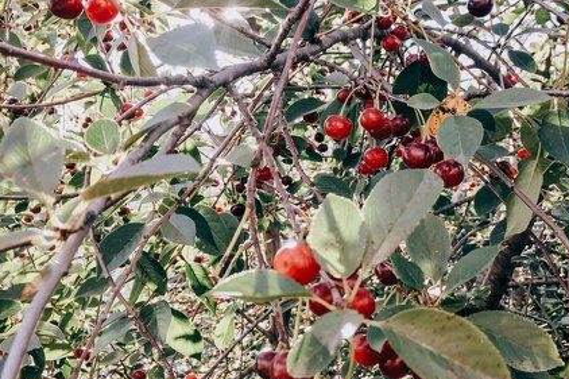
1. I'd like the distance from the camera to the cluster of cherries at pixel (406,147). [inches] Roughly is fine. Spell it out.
twenty-one inches
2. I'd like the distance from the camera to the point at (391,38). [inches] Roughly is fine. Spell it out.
twenty-nine inches
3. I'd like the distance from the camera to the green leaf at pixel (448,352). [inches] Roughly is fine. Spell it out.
twelve inches
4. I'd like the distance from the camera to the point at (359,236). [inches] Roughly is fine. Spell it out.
thirteen inches
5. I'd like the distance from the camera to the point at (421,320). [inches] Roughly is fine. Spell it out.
twelve inches
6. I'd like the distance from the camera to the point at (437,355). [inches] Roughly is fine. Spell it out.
twelve inches
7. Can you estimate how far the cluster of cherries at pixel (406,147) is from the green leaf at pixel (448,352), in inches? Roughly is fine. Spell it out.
ten inches
